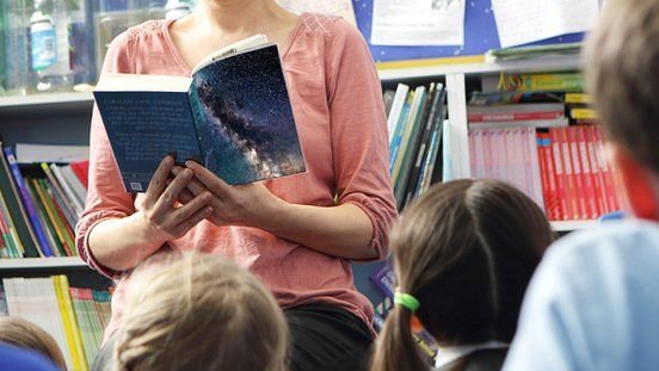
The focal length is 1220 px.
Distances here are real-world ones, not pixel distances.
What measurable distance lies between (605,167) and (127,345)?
1.64 meters

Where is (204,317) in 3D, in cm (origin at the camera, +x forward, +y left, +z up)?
(113, 12, -12)

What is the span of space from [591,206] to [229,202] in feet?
3.81

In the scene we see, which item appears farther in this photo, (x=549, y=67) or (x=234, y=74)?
(x=549, y=67)

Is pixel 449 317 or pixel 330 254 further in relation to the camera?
pixel 330 254

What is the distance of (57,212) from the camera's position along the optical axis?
2.61m

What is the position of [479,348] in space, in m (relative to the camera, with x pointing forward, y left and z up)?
(1.33, -0.16, -0.18)

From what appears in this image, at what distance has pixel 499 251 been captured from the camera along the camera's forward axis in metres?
1.32

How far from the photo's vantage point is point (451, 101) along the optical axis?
8.28 feet

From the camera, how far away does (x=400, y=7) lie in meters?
2.73

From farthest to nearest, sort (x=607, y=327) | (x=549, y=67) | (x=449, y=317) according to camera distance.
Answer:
1. (x=549, y=67)
2. (x=449, y=317)
3. (x=607, y=327)

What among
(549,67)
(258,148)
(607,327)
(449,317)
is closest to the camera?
(607,327)

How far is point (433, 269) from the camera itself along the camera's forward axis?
52.2 inches

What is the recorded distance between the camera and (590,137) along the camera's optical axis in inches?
102

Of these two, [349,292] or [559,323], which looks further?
[349,292]

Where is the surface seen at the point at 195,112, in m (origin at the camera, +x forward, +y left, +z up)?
(1.54, 0.17, 0.09)

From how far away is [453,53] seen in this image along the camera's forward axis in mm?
2726

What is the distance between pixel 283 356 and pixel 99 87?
1.69ft

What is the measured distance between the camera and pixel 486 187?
134 centimetres

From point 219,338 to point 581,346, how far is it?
527 mm

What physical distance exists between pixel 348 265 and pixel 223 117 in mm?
376

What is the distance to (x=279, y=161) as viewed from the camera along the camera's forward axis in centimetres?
160

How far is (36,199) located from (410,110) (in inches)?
32.6
